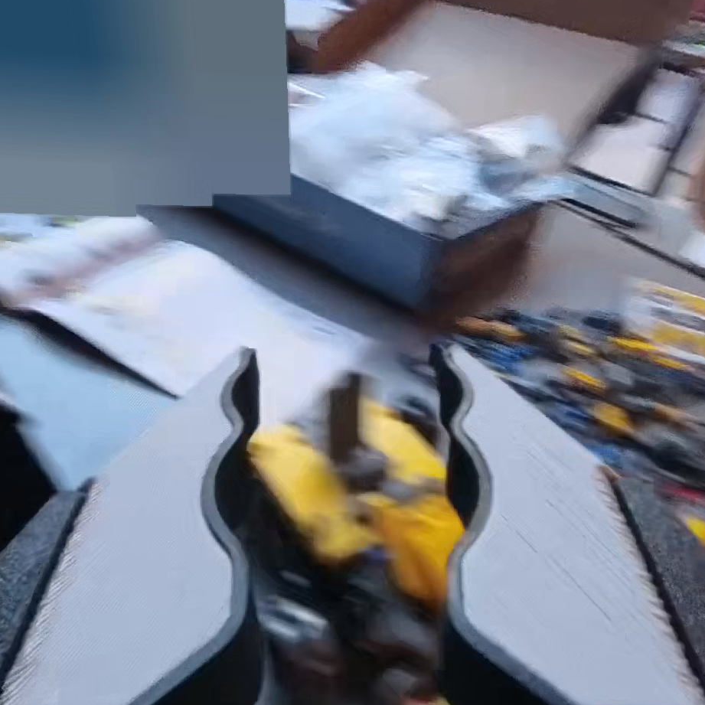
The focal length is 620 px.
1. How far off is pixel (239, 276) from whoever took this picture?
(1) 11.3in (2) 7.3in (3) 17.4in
(3) 17.4in
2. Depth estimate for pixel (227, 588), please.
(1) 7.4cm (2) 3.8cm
(1) 7.4cm
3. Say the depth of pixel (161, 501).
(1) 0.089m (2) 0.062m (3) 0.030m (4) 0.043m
(1) 0.089m
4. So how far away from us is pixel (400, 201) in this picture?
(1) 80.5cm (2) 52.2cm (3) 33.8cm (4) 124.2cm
(2) 52.2cm
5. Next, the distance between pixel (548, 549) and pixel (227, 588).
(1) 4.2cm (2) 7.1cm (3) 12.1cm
(1) 4.2cm
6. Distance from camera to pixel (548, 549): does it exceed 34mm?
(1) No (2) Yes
(2) Yes
